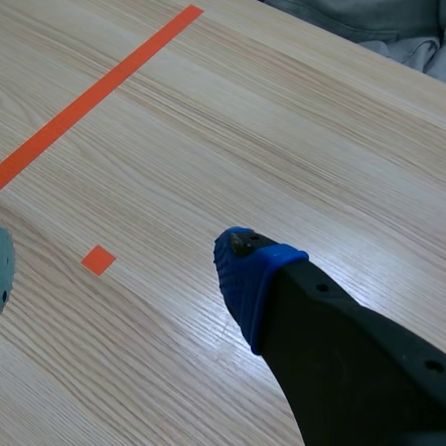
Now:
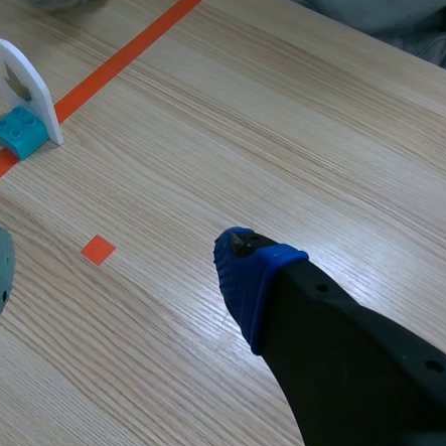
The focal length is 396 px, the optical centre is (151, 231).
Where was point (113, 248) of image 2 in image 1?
[113, 258]
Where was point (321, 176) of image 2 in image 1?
[320, 187]
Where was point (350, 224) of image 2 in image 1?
[349, 234]
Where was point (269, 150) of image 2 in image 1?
[268, 161]
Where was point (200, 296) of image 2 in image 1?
[200, 306]
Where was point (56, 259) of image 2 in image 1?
[57, 269]
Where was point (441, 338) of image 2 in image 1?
[441, 349]
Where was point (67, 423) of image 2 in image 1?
[68, 434]
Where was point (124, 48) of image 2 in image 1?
[125, 61]
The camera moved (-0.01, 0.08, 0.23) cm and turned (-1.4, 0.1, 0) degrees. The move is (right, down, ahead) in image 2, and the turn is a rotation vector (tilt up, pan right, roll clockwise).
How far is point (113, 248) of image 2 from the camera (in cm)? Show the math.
In image 1: (113, 258)
Lens distortion: small
Corrected for the turn = (113, 258) rotated by (1.4, -0.1, 0) degrees = (112, 248)
Parallax in x = 112 - 113 = -1 px, too small to triangulate
Depth by eye ≈ 30.5 cm
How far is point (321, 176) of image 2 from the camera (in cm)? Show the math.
In image 1: (320, 187)
Lens distortion: small
Corrected for the turn = (320, 187) rotated by (1.4, -0.1, 0) degrees = (320, 177)
Parallax in x = 320 - 321 = -1 px, too small to triangulate
Depth by eye ≈ 35.0 cm
